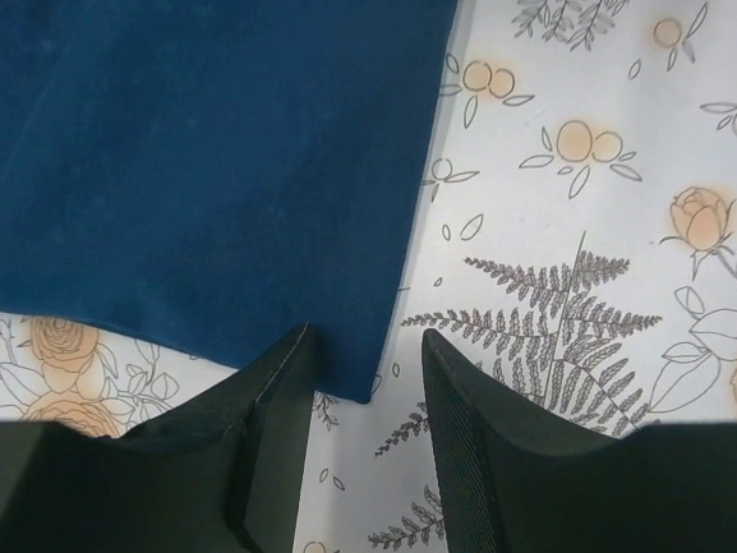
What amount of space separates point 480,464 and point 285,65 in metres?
0.139

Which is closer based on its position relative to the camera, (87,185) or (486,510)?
(486,510)

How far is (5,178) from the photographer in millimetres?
168

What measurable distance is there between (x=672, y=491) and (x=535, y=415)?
51mm

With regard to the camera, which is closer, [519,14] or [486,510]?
[486,510]

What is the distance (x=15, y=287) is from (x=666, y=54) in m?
0.225

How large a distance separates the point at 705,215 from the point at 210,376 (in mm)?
165

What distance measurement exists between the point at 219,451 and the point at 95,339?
5.39 inches

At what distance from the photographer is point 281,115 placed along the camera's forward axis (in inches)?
6.38

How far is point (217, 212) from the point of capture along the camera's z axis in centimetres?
16.4

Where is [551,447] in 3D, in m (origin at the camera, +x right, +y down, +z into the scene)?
(0.023, 0.022, 0.063)

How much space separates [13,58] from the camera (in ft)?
0.571

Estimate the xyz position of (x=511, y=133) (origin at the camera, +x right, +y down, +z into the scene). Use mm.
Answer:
(45, -45, 157)

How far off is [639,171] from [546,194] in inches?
1.13

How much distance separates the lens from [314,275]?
0.524 feet

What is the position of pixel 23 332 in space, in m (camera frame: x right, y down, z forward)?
(-0.123, 0.020, 0.177)

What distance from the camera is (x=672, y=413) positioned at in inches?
5.92

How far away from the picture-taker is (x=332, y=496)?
0.163 m

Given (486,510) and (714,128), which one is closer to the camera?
(486,510)

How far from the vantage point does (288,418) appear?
103mm

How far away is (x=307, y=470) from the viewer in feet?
0.537
